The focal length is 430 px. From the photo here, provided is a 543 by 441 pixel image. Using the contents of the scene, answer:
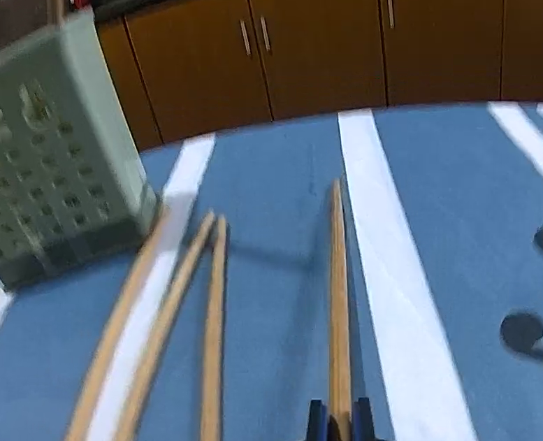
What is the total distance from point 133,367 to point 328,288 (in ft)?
0.323

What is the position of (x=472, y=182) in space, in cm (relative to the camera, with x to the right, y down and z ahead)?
(12.1, -2.8, 24.5)

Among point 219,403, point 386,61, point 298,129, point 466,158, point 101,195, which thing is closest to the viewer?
point 219,403

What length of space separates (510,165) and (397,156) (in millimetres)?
78

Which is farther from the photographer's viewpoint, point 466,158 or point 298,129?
point 298,129

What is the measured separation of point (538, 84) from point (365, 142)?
4.529ft

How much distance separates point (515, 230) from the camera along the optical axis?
7.94 inches

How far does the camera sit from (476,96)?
4.363 feet

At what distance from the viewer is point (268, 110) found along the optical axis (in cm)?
137.7

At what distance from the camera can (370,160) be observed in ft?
0.936

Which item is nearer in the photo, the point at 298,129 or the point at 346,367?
the point at 346,367

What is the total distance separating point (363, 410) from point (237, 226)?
0.533 ft

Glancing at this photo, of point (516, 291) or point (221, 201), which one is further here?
point (221, 201)

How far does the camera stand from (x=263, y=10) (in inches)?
46.68

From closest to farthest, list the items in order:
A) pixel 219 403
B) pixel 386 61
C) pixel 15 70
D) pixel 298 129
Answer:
pixel 219 403 < pixel 15 70 < pixel 298 129 < pixel 386 61

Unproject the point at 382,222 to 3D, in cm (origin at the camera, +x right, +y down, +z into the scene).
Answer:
(6.0, 0.0, 22.8)

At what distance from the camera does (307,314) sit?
0.186 meters

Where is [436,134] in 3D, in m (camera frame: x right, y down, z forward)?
(0.120, -0.068, 0.302)

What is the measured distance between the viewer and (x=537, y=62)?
122.9 cm

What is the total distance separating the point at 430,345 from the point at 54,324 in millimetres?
202

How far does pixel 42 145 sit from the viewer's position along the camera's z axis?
0.212 m

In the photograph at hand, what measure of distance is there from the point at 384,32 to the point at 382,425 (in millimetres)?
1309

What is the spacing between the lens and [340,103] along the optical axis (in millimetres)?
1367
